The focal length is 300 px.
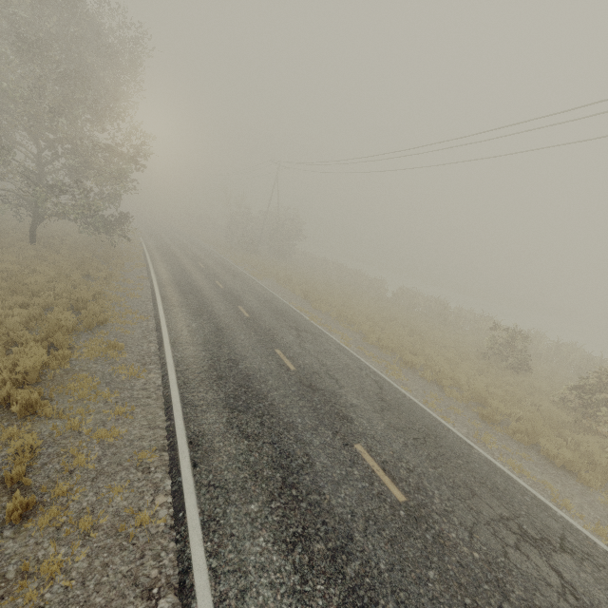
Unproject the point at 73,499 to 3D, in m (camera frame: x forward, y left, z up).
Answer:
(4.64, 3.52, -2.98)

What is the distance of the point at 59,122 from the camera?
14758 mm

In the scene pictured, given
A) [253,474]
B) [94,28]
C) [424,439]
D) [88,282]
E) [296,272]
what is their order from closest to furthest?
[253,474] < [424,439] < [88,282] < [94,28] < [296,272]

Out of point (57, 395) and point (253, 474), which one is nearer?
point (253, 474)

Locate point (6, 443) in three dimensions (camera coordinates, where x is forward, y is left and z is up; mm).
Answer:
(5305, 5197, -2429)

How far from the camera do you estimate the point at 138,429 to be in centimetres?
628

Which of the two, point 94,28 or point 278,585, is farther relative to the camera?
point 94,28

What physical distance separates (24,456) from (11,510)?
3.51 feet

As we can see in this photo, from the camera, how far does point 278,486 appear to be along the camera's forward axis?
17.7 ft

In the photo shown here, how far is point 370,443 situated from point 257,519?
3.28m

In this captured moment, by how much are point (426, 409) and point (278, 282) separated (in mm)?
17557

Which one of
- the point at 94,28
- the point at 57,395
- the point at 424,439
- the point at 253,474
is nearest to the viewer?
the point at 253,474

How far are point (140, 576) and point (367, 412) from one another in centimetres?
592

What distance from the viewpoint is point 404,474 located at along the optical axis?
20.9ft

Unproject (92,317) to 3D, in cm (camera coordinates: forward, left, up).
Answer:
(993, 690, -45)

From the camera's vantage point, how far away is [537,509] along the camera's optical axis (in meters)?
6.36

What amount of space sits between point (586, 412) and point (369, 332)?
8.83 meters

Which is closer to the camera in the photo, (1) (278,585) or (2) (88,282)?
(1) (278,585)

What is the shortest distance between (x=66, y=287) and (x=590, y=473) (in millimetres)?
18424

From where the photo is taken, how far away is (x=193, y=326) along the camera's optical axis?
38.2 ft

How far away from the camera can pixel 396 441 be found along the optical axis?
742cm

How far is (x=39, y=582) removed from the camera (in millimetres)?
3617
